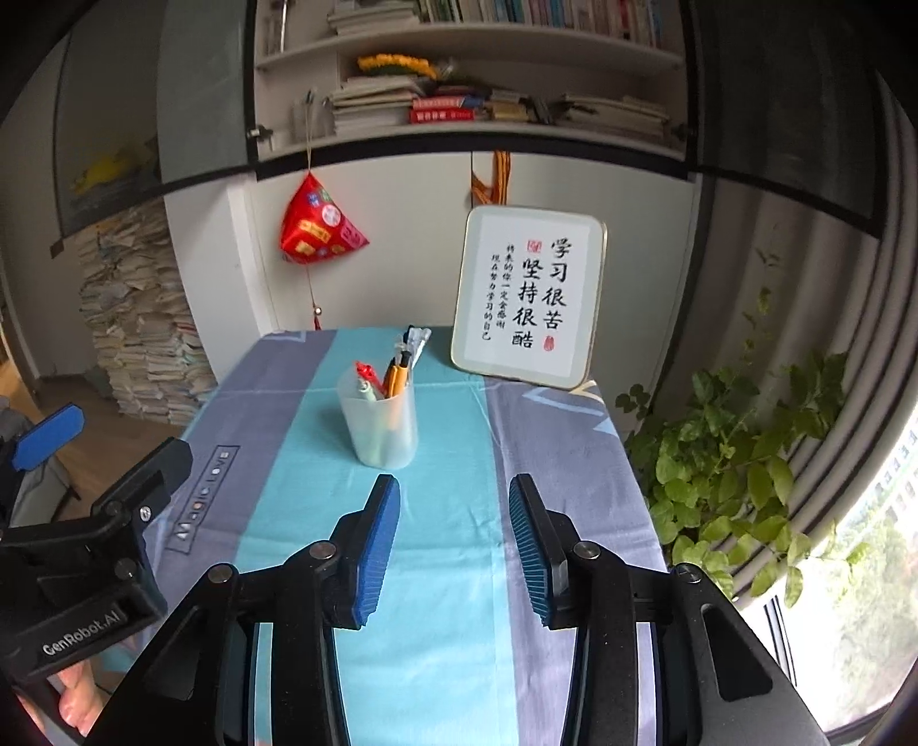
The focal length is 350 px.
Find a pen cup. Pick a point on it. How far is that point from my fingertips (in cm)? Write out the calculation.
Where the fingertips would meet: at (459, 489), depth ≈ 12.9 cm
Pen cup: at (384, 426), depth ≈ 32.5 cm
Ahead = object depth − fingertip depth = 32.5 − 12.9 = 19.6 cm
Right of the fingertips ≈ -6.9 cm
Down from the fingertips ≈ -0.5 cm
Distance = √(ahead² + right² + down²) = √(19.6² + (-6.9)² + (-0.5)²) = 20.8 cm
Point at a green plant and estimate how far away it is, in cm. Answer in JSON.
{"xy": [712, 472], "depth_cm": 46.9}
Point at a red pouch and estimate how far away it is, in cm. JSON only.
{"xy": [316, 231], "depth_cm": 59.1}
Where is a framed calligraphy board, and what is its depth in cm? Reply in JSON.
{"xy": [531, 280], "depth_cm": 44.7}
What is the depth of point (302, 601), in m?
0.06
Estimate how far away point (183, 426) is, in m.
1.14
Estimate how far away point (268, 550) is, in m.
0.27
